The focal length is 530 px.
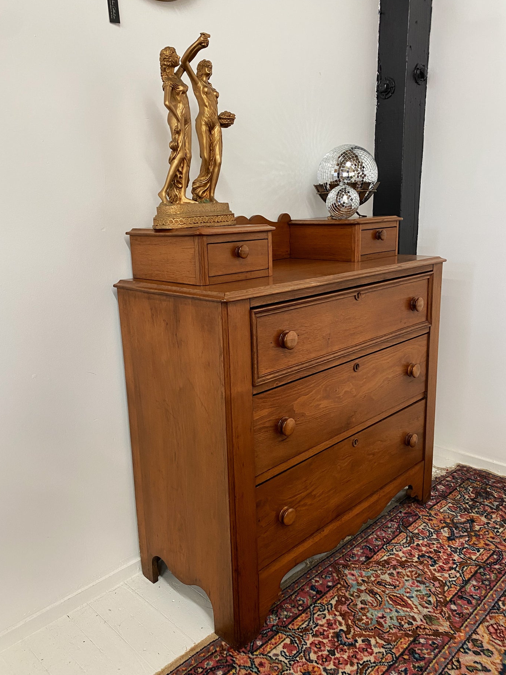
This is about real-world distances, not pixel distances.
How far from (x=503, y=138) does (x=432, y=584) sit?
1731mm

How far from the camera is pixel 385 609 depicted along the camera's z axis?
5.15ft

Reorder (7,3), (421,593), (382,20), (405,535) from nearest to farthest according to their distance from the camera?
1. (7,3)
2. (421,593)
3. (405,535)
4. (382,20)

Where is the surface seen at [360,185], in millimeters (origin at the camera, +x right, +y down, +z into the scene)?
(407, -577, 1996)

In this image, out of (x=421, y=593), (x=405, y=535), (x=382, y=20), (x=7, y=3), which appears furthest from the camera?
(x=382, y=20)

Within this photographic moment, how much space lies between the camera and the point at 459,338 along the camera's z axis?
7.99 feet

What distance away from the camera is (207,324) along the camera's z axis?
1.28 meters

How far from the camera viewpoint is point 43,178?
1431mm

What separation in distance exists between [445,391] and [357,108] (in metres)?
1.36

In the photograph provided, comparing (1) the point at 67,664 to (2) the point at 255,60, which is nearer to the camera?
(1) the point at 67,664

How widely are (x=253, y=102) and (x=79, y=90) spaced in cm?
68

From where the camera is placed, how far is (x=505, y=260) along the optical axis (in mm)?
2234

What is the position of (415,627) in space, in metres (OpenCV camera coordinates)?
(0.47, 0.83, 1.50)

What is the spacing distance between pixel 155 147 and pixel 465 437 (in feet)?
6.20

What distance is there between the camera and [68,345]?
5.05 ft

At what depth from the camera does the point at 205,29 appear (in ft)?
5.62

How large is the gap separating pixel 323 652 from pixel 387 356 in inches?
36.1

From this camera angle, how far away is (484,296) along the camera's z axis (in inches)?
91.5

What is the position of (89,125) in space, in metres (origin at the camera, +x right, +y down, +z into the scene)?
(-0.46, -0.60, 1.49)

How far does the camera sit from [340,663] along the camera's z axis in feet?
4.56

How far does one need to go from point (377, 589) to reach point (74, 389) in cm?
113

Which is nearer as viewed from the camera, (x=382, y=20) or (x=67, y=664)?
(x=67, y=664)

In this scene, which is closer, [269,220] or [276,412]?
[276,412]
